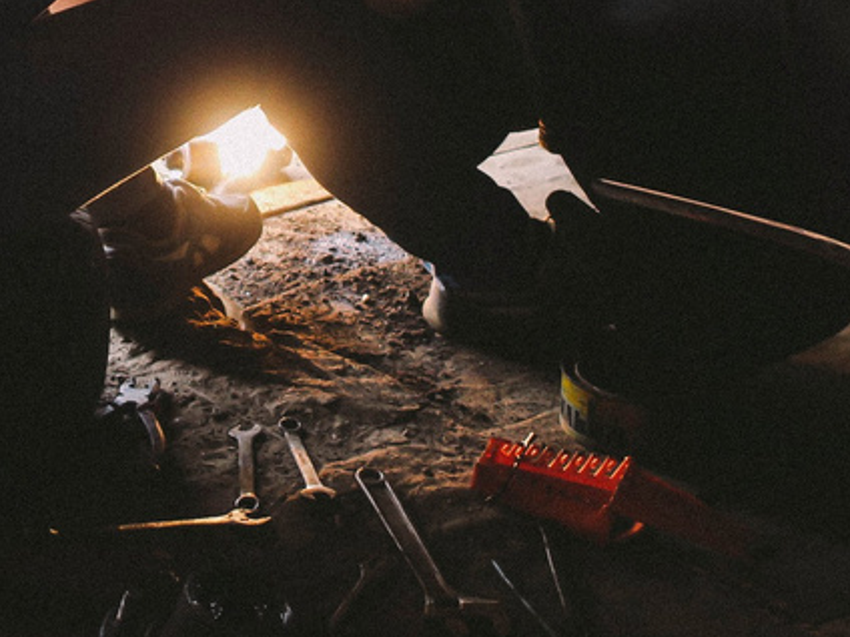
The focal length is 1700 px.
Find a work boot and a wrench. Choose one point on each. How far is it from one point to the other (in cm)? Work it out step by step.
Work boot: pixel (171, 247), depth ≈ 185.6 cm
Wrench: pixel (423, 561), depth ≈ 142.3 cm
Gap across the image ≈ 33.7 cm
Depth gap = 185.6 − 142.3 = 43.3 cm
Total distance = √(gap across the image² + depth gap²) = √(33.7² + 43.3²) = 54.9 cm
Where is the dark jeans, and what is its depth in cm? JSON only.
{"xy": [137, 115], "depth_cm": 151.1}
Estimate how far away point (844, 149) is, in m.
1.292
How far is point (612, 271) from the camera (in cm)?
161.5
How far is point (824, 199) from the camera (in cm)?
132.8
